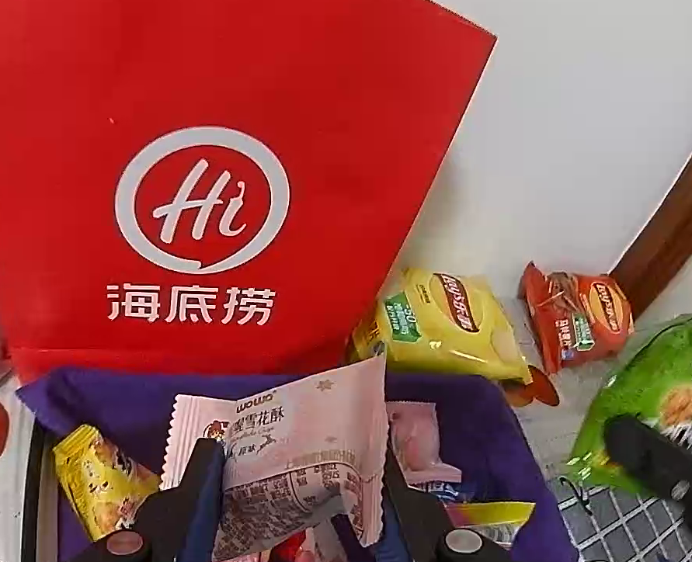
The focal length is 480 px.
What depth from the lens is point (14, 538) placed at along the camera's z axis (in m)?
0.192

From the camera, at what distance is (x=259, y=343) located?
29.1 centimetres

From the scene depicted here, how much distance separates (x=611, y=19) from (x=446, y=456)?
391 mm

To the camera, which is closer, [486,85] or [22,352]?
[22,352]

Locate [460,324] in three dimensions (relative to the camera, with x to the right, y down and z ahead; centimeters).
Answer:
(9.9, 3.7, 40.6)

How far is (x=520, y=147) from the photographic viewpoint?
1.325 ft

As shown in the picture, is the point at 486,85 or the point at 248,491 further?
the point at 486,85

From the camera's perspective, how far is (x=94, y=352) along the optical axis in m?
0.256

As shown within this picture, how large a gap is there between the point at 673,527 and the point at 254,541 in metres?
0.476

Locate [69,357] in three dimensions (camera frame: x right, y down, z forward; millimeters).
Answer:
(-166, 44, 252)

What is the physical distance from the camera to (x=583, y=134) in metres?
0.412

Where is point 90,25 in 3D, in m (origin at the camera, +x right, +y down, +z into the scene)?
(-0.091, -0.099, 0.142)

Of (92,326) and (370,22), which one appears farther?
(92,326)

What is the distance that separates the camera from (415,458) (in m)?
0.310

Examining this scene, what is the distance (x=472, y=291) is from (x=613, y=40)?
0.910 feet

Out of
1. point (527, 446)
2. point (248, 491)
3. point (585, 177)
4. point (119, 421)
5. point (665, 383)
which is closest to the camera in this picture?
point (248, 491)

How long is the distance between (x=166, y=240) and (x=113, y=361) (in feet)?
0.313

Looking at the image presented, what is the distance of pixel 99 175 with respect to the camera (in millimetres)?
188

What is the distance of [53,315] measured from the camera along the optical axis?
22.9 cm

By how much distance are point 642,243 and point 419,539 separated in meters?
0.632

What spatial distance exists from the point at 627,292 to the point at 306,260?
53.5 cm

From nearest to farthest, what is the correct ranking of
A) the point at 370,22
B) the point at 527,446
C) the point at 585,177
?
the point at 370,22, the point at 527,446, the point at 585,177

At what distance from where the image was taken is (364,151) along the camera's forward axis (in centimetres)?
22.3
